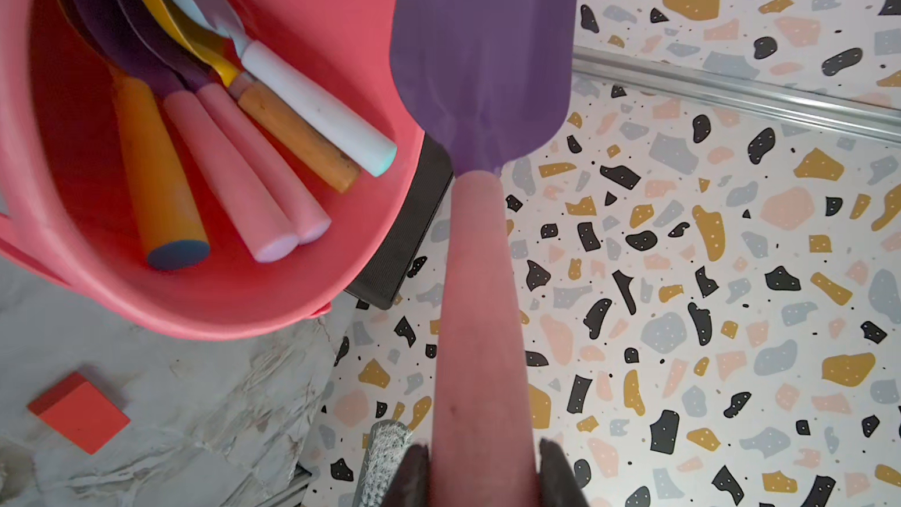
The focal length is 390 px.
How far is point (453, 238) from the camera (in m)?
0.12
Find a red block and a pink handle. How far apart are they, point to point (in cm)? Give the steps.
Red block: pixel (75, 408), depth ≈ 28.2 cm
Pink handle: pixel (257, 217), depth ≈ 21.4 cm
Difference in the image plane ≈ 21.2 cm
Depth difference = 28.2 − 21.4 = 6.8 cm
Distance = √(difference in the image plane² + depth difference²) = √(21.2² + 6.8²) = 22.3 cm
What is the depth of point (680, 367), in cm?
55.5
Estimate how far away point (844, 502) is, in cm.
50.2
